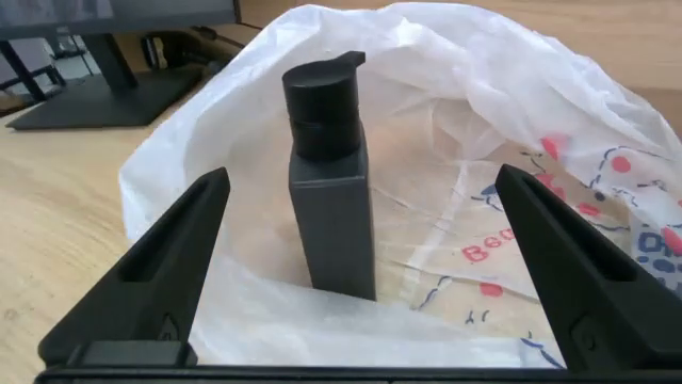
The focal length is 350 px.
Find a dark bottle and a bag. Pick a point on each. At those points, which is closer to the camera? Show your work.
Dark bottle: pixel (330, 161), depth ≈ 15.1 cm
Bag: pixel (482, 96), depth ≈ 27.3 cm
Comparison: 15.1 < 27.3
Closer to the camera: dark bottle
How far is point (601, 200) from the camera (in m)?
0.244
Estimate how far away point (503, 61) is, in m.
0.264
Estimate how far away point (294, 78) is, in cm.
14.0
